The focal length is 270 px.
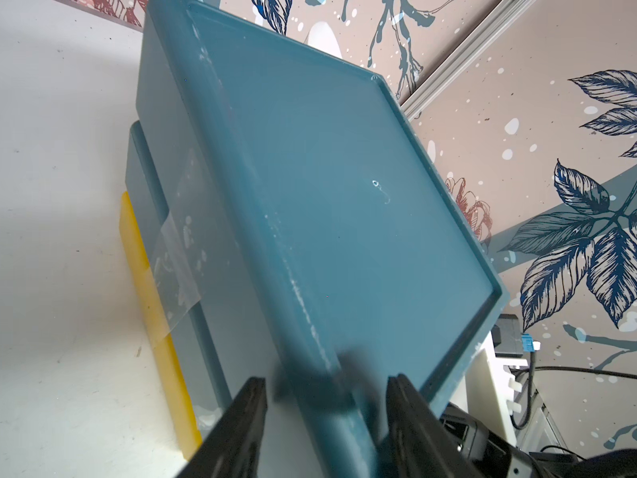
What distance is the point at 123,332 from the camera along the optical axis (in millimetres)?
246

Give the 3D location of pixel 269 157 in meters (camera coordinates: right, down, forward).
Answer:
(-0.022, -0.034, 0.121)

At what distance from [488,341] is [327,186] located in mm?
161

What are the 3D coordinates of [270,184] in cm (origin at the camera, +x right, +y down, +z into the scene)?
(-2.0, -2.2, 11.5)

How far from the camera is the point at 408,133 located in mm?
215

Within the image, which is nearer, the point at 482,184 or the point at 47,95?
the point at 47,95

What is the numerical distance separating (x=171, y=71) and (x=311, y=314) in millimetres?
119

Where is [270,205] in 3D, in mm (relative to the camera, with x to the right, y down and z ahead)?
(-19, -12, 105)

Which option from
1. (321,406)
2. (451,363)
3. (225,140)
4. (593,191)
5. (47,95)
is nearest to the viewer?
(321,406)

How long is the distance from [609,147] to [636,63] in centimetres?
14.4

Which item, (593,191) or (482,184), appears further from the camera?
(482,184)

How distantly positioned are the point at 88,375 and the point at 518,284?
2.678 ft

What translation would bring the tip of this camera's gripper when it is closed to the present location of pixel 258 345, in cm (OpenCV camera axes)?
(-2.4, -1.3, 0.1)

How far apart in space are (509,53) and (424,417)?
33.65 inches

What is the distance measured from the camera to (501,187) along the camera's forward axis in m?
0.670

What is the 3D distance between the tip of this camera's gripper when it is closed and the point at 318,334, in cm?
2.1

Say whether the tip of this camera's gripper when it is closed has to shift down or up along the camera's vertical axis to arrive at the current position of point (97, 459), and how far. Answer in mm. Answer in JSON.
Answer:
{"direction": "down", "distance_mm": 104}

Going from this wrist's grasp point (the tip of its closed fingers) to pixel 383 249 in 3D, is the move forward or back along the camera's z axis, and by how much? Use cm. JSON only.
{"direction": "forward", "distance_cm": 4.8}

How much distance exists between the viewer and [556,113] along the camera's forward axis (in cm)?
57.7

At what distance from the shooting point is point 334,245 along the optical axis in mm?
124

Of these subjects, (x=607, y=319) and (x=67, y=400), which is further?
(x=607, y=319)

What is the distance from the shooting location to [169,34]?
0.401ft

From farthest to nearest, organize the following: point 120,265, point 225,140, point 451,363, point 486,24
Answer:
1. point 486,24
2. point 120,265
3. point 451,363
4. point 225,140

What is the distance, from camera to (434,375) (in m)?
0.130

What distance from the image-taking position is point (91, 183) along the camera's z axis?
282mm

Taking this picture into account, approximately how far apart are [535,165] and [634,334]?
1.227 feet

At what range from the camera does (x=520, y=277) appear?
65.6 centimetres
